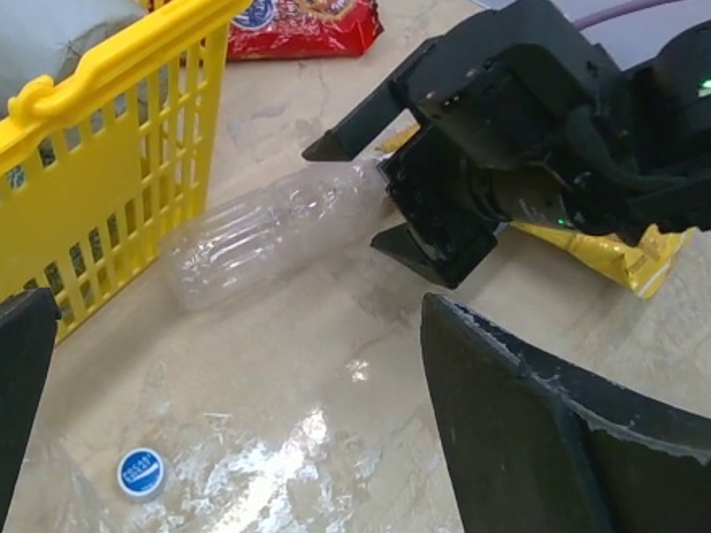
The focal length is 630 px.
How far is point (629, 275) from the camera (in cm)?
44.1
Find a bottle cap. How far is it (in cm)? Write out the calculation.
Location: (139, 472)
Opposite edges: (124, 457), (159, 492)
Span in pixels = sqrt((159 - 124)^2 + (492 - 457)^2) = 49 px
Real span ≈ 3.1 cm
Distance = focal length * real span / span in pixels = 630 * 3.1 / 49 = 39.9 cm
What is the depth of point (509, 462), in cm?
9.5
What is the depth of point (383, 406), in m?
0.44
